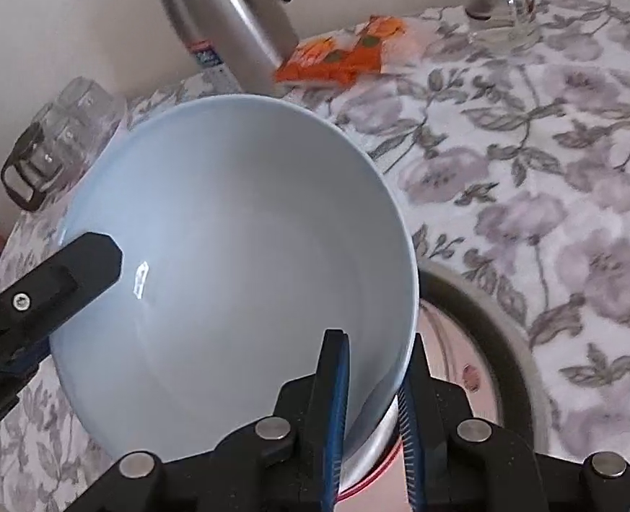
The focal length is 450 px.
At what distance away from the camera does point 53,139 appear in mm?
615

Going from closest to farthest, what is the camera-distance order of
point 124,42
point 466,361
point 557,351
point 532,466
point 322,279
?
point 532,466 < point 322,279 < point 466,361 < point 557,351 < point 124,42

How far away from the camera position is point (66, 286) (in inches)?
4.63

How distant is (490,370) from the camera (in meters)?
0.211

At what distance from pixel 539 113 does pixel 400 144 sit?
0.131 metres

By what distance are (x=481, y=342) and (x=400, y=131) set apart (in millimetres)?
244

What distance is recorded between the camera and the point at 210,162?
14.8cm

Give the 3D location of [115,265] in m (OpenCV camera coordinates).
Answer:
(-0.063, 0.004, 0.130)

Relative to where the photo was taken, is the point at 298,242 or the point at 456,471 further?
the point at 298,242

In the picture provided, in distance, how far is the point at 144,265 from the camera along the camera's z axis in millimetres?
163

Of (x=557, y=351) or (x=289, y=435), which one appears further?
(x=557, y=351)

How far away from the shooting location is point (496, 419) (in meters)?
0.197

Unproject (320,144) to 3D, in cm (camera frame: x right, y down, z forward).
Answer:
(0.1, -3.3, 12.9)

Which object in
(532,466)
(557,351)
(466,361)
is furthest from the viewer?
(557,351)

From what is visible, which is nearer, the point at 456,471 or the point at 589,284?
the point at 456,471

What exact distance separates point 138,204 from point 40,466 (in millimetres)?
438

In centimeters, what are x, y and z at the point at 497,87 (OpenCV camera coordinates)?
(17.1, -16.0, 37.3)

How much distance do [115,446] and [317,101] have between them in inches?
16.96

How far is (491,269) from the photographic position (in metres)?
0.295

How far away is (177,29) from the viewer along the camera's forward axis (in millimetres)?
457

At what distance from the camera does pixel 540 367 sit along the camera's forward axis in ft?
0.810

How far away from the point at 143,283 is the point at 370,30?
0.402 m

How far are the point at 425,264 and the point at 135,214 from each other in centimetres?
16.4
